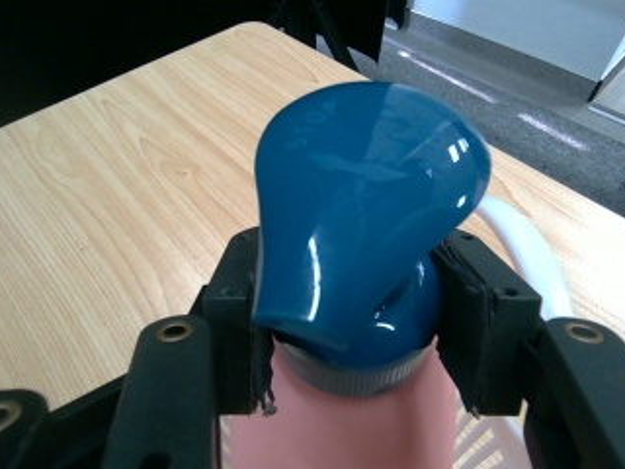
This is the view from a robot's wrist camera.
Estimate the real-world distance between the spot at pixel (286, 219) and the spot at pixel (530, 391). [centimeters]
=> ~5.1cm
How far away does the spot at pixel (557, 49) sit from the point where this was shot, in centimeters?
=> ~132.2cm
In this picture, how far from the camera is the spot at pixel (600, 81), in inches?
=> ~50.3in
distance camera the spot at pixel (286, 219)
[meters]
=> ~0.064m
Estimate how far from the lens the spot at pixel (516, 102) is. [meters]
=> ~1.332m
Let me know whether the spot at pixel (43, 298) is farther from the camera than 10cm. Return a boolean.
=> true
